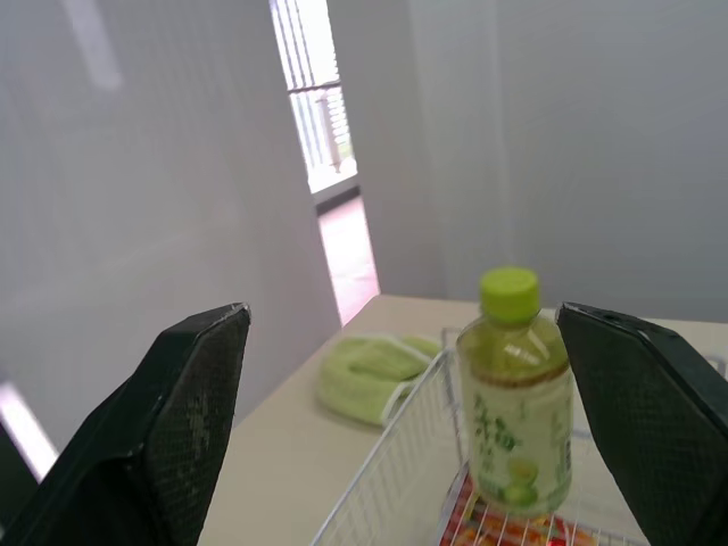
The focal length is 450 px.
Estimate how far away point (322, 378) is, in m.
0.619
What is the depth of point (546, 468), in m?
0.233
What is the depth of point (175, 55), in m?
0.710
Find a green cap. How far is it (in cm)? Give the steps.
Pixel: (509, 289)
Opposite edges: (481, 295), (538, 295)
Apparent size = 538 - 481 = 57 px
Real size ~ 2.6 cm
Distance from the camera = focal length * real size / apparent size = 450 * 2.6 / 57 = 20.5 cm
